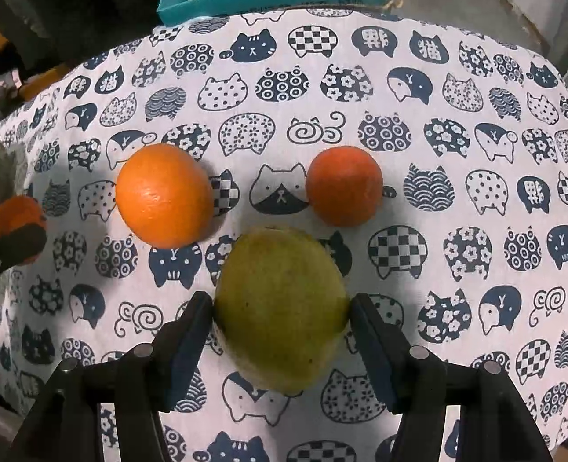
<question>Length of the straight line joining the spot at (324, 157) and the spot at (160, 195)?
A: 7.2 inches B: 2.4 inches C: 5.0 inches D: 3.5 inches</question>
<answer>D</answer>
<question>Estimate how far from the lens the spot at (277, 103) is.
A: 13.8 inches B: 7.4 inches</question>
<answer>B</answer>
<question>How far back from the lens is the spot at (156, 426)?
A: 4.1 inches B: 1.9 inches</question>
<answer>B</answer>
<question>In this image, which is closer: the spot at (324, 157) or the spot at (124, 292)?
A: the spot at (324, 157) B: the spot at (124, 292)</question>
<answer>A</answer>
